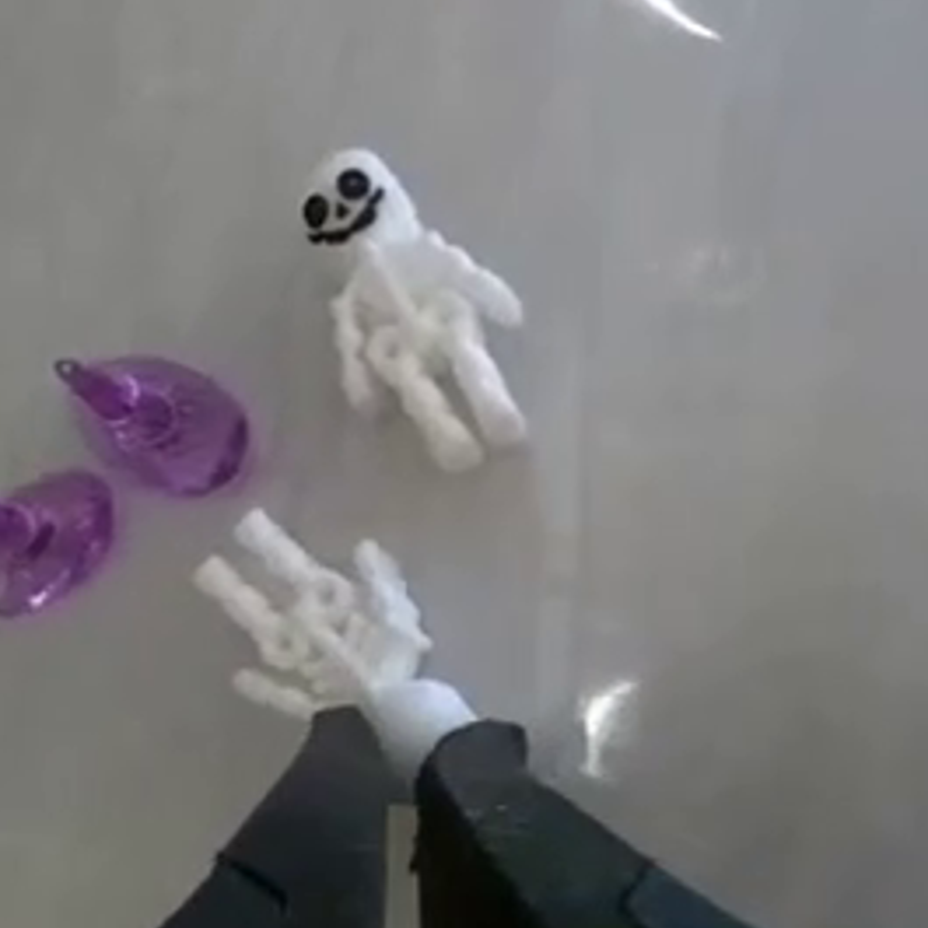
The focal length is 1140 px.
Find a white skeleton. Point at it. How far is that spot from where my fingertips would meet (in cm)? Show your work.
Where the fingertips would meet: pixel (423, 784), depth ~ 10.9 cm
White skeleton: pixel (407, 316), depth ~ 11.3 cm
Forward = object depth - fingertip depth = 11.3 - 10.9 = 0.4 cm
Right of the fingertips ~ -0.1 cm
Down from the fingertips ~ -4.6 cm
Distance = sqrt(forward**2 + right**2 + down**2) = sqrt(0.4**2 + (-0.1)**2 + (-4.6)**2) = 4.6 cm
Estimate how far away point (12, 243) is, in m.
0.142
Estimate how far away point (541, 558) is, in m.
0.113
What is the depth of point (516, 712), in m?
0.111
